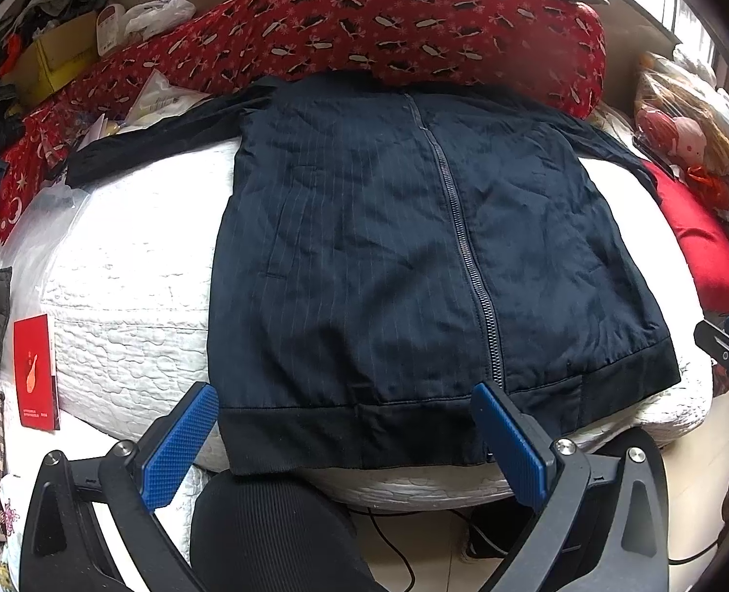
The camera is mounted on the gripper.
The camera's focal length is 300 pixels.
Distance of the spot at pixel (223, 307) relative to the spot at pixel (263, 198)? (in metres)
0.126 metres
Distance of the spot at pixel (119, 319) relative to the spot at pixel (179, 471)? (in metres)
0.262 metres
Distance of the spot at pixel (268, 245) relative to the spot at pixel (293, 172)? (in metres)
0.104 metres
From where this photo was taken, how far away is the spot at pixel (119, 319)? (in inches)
9.4 inches
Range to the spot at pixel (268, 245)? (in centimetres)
25.3 centimetres
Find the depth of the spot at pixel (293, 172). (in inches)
12.0 inches
